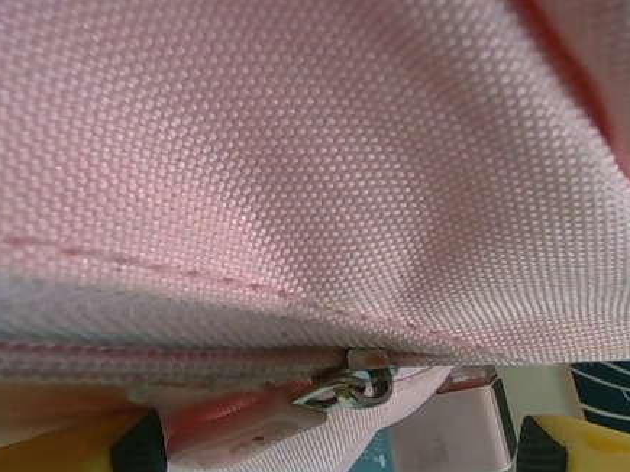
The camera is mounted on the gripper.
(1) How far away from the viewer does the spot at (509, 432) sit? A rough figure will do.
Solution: 0.35 metres
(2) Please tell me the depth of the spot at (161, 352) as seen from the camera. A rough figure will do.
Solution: 0.07 metres
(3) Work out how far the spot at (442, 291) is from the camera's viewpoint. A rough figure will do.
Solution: 0.07 metres
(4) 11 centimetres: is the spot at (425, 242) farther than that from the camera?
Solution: No
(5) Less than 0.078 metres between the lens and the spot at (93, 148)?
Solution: Yes
